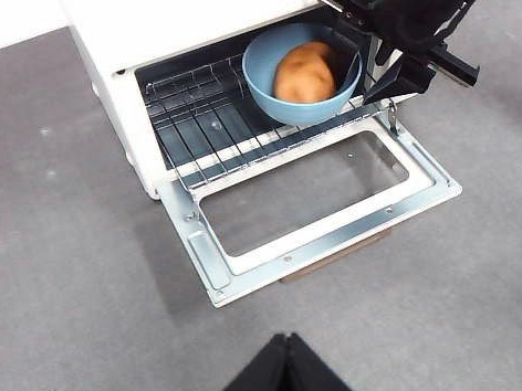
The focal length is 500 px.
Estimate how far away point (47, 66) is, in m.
0.697
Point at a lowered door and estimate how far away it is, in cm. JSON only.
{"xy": [201, 232], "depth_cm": 50.9}
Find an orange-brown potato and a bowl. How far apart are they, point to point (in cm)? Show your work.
Orange-brown potato: pixel (305, 73), depth ≈ 50.6 cm
Bowl: pixel (289, 107), depth ≈ 49.8 cm
Offset in the image plane ≈ 4.0 cm
Depth offset = 50.6 - 49.8 = 0.8 cm
Total distance = √(offset in the image plane² + depth offset²) = √(4.0² + 0.8²) = 4.1 cm
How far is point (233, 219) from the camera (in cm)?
57.1
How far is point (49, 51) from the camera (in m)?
0.713
